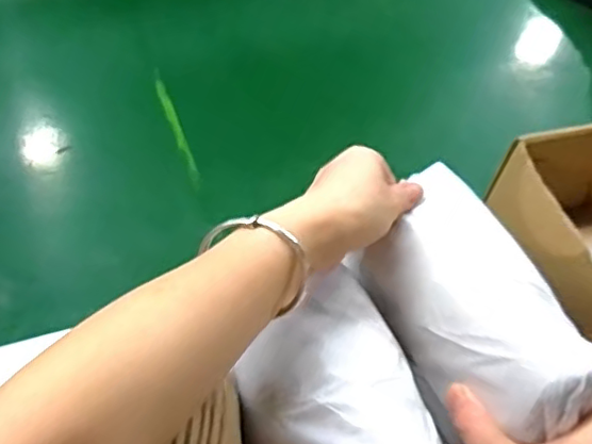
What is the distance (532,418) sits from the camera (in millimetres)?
372

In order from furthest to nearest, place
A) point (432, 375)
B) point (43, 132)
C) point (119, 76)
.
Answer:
point (119, 76), point (43, 132), point (432, 375)

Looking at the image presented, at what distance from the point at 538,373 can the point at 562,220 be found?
0.514ft

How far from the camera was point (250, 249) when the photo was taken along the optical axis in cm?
33.4

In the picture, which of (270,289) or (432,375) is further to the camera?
(432,375)

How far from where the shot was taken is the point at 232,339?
12.69 inches

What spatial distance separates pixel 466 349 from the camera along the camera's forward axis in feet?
1.308

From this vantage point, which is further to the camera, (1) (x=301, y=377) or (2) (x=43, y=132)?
(2) (x=43, y=132)

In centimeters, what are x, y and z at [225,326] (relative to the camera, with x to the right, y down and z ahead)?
(-3.6, 5.2, 31.3)

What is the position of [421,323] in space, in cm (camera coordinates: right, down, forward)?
(7.7, 6.6, 42.7)

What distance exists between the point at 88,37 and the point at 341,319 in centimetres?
51.6

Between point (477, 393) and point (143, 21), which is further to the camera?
point (143, 21)

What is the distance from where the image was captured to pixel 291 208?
14.67 inches

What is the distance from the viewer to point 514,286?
0.417 metres

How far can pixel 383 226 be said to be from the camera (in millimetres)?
410

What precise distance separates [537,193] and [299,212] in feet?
0.714

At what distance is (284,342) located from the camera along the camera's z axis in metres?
0.402

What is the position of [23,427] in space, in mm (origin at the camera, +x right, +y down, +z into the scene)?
(-103, 78, 223)

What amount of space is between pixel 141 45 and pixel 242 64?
123 mm

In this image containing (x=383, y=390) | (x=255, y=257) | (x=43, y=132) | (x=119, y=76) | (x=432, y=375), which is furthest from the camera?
(x=119, y=76)

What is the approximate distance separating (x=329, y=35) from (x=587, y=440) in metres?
0.548

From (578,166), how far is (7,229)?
498mm

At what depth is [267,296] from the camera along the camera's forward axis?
34.3cm
